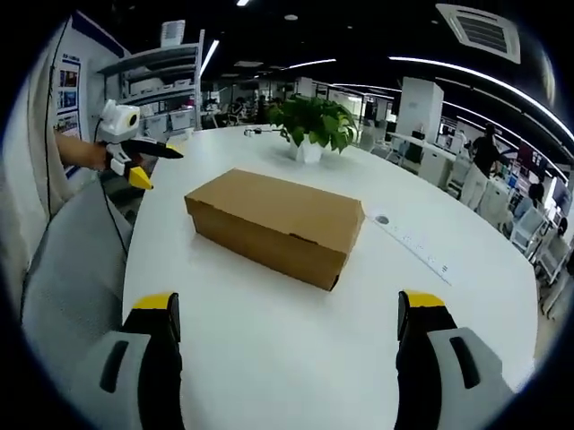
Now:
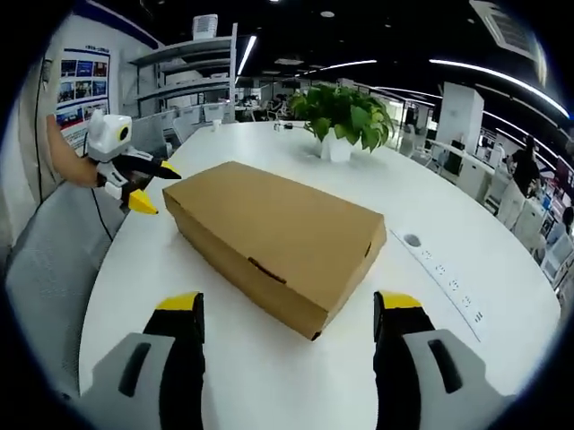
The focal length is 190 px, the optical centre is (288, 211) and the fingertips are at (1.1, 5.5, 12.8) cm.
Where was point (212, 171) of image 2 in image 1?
[222, 178]
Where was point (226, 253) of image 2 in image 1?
[262, 235]
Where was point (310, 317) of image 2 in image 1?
[331, 266]
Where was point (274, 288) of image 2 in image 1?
[306, 250]
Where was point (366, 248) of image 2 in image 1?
[354, 221]
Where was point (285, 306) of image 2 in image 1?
[312, 264]
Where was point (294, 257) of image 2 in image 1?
[315, 229]
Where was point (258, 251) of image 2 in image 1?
[294, 228]
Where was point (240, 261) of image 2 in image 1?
[278, 237]
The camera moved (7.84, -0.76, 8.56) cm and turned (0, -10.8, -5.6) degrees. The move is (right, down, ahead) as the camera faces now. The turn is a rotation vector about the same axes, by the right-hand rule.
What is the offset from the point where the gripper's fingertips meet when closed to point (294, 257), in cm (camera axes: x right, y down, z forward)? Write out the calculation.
Match in image 1: (315, 229)
Lens distortion: small
With the camera's turn undone = (315, 229) rotated by (0, 10.8, 5.6) degrees = (351, 234)
Shift in x = 351 - 294 = 57 px
Pixels from centre = 351 - 288 = 63 px
Depth = (focal length * move right - pixels from centre * move ahead) / shift = (190 * 7.84 - 63 * 8.56) / 57 = (1489.6 - 539.28) / 57 = 950.32 / 57 = 16.7 cm
Right of the camera = (x - centre x) * depth / focal length = (294 - 288) * 16.7 / 190 = 0.5 cm
Down from the camera = (y - centre y) * depth / focal length = (257 - 211) * 16.7 / 190 = 4.0 cm
Offset = (right, down, depth) - fingertips = (0.5, 4.0, 16.7) - (1.1, 5.5, 12.8) = (-0.6, -1.5, 3.9) cm
Between the fingers? no
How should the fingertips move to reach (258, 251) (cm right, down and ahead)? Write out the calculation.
Match in image 1: (294, 228)
Lens distortion: small
With the camera's turn undone = (294, 228) rotated by (0, 10.8, 5.6) degrees = (329, 231)
Shift in x = 329 - 258 = 71 px
Pixels from centre = 329 - 288 = 41 px
Depth = (focal length * move right - pixels from centre * move ahead) / shift = (190 * 7.84 - 41 * 8.56) / 71 = (1489.6 - 350.96) / 71 = 1138.64 / 71 = 16.0 cm
Right of the camera = (x - centre x) * depth / focal length = (258 - 288) * 16.0 / 190 = -2.5 cm
Down from the camera = (y - centre y) * depth / focal length = (251 - 211) * 16.0 / 190 = 3.4 cm
Offset = (right, down, depth) - fingertips = (-2.5, 3.4, 16.0) - (1.1, 5.5, 12.8) = (-3.6, -2.1, 3.2) cm
Between the fingers? no
